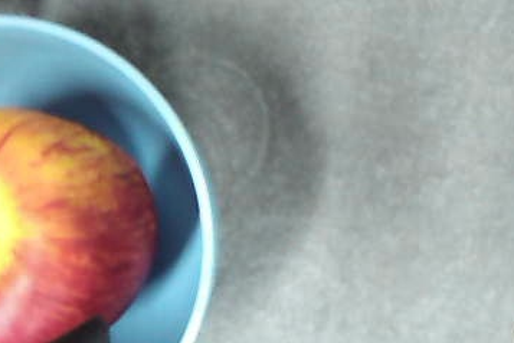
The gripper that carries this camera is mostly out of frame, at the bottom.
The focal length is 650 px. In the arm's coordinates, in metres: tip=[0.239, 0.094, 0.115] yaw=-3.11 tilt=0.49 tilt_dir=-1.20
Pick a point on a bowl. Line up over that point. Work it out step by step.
Bowl: at (177, 226)
Where the gripper would land: (364, 295)
Error right in the image ≈ -0.060 m
Error up in the image ≈ 0.021 m
Image right, in the arm's axes = (cos(yaw), sin(yaw)) = (cos(-3.11), sin(-3.11)) = (-1.000, -0.032)
Image up, in the arm's axes = (-sin(yaw), cos(yaw)) = (0.032, -1.000)
Move = error right × image right + error up × image up = -0.060 × (-1.000, -0.032) + 0.021 × (0.032, -1.000) = (0.061, -0.019) m
Goal = tip + move = (0.239, 0.094) + (0.061, -0.019) = (0.300, 0.075) m
Length of the move = √(0.061² + (-0.019)²) = 0.064 m
Lined up already (within 0.02 m)? 0.064 ≥ 0.02, so no
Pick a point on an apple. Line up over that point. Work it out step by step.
Apple: at (3, 234)
Where the gripper would land: (364, 295)
Error right in the image ≈ -0.081 m
Error up in the image ≈ 0.018 m
Image right, in the arm's axes = (cos(yaw), sin(yaw)) = (cos(-3.11), sin(-3.11)) = (-1.000, -0.032)
Image up, in the arm's axes = (-sin(yaw), cos(yaw)) = (0.032, -1.000)
Move = error right × image right + error up × image up = -0.081 × (-1.000, -0.032) + 0.018 × (0.032, -1.000) = (0.082, -0.015) m
Goal = tip + move = (0.239, 0.094) + (0.082, -0.015) = (0.321, 0.079) m
Length of the move = √(0.082² + (-0.015)²) = 0.083 m
Lined up already (within 0.02 m)? 0.083 ≥ 0.02, so no
